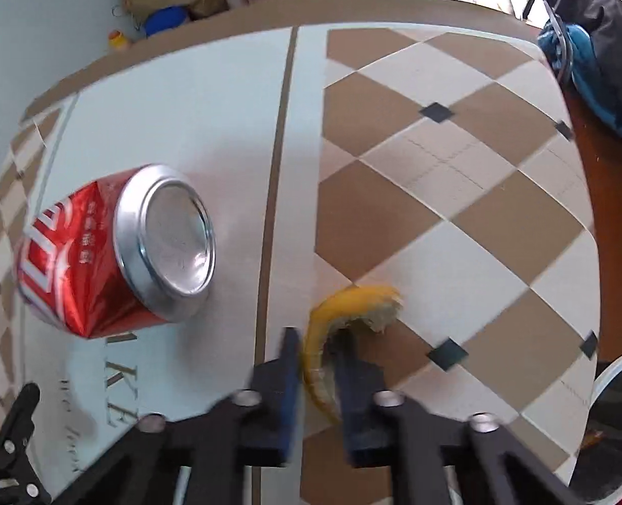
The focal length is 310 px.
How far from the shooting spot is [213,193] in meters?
0.154

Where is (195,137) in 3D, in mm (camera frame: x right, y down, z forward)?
(-67, -67, 165)

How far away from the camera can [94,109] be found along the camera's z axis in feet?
0.654

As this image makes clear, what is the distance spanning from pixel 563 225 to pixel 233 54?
220mm

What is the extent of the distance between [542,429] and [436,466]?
102mm

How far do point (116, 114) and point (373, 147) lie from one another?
0.192 metres

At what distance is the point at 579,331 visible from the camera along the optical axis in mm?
106

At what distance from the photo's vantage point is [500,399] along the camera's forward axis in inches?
4.28

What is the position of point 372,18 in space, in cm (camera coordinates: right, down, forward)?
(4.0, -15.5, 16.2)

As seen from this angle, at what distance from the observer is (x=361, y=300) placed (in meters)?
0.110

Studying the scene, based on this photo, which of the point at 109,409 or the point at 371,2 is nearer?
the point at 109,409

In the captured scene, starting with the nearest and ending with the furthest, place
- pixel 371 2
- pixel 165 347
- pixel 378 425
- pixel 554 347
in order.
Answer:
pixel 378 425
pixel 554 347
pixel 165 347
pixel 371 2

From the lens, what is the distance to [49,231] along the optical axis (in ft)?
0.371

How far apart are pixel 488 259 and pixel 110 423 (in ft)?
0.741

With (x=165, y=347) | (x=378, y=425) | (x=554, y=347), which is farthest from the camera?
(x=165, y=347)

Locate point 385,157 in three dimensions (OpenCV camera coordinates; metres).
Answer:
(0.035, -0.045, 0.140)

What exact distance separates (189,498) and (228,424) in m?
0.025

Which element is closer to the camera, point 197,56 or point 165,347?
point 165,347

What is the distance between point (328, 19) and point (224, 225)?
0.154 meters

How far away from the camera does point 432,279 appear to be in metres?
0.126

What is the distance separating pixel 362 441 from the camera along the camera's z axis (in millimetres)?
68

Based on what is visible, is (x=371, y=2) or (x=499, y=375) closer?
(x=499, y=375)

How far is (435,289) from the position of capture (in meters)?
0.125
